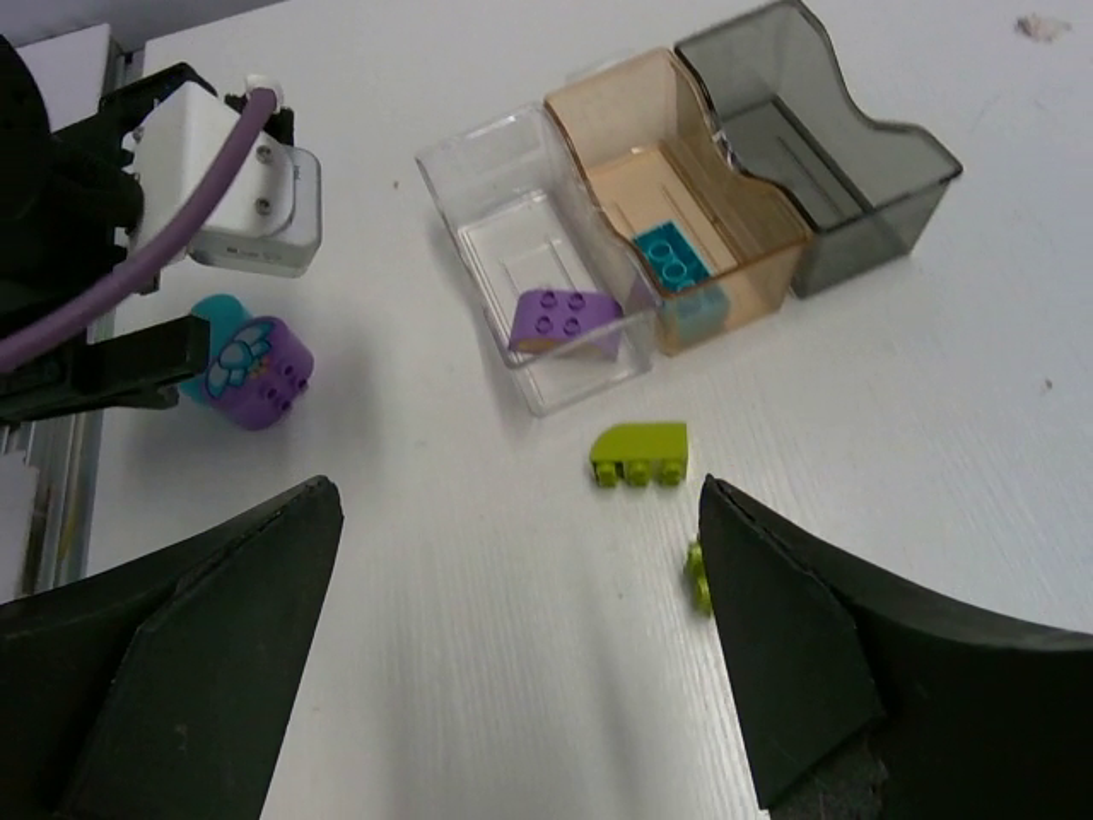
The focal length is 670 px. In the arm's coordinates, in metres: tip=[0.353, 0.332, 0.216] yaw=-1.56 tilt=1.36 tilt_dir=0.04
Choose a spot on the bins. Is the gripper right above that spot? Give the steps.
Bins: at (880, 214)
Where the gripper would land: (583, 637)
Offset right in the image ≈ 0.153 m
Offset up in the image ≈ 0.184 m
Image right, in the arm's axes = (cos(yaw), sin(yaw)) = (cos(-1.56), sin(-1.56)) = (0.011, -1.000)
Image up, in the arm's axes = (-sin(yaw), cos(yaw)) = (1.000, 0.011)
Move = offset right × image right + offset up × image up = 0.153 × (0.011, -1.000) + 0.184 × (1.000, 0.011) = (0.186, -0.151) m
Goal = tip + move = (0.353, 0.332) + (0.186, -0.151) = (0.539, 0.181) m
Distance to move = √(0.186² + (-0.151)²) = 0.240 m
Lined up (within 0.02 m)? 0.240 ≥ 0.02, so no
